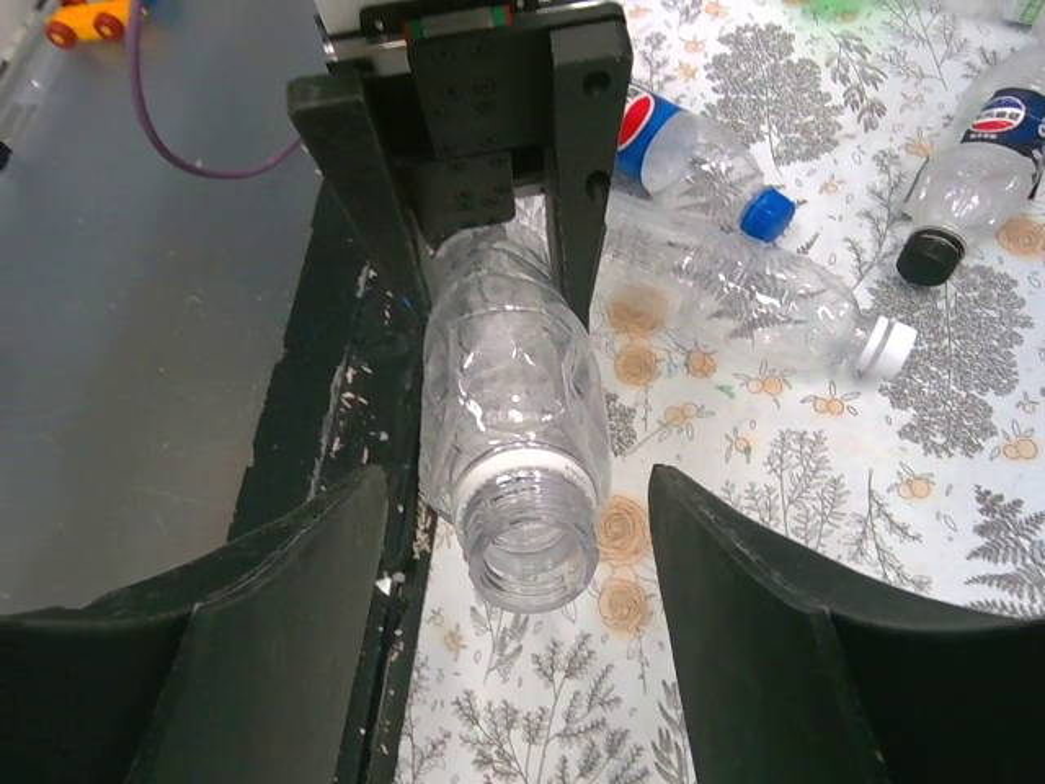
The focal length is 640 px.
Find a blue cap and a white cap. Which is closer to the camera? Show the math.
Blue cap: pixel (768, 216), depth ≈ 38.4 cm
White cap: pixel (890, 342), depth ≈ 33.2 cm
Comparison: 33.2 < 38.4
Closer: white cap
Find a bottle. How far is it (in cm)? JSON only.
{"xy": [688, 159], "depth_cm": 41.2}
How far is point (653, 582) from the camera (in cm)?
35.0
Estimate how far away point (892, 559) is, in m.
0.330
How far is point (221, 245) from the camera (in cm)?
53.2
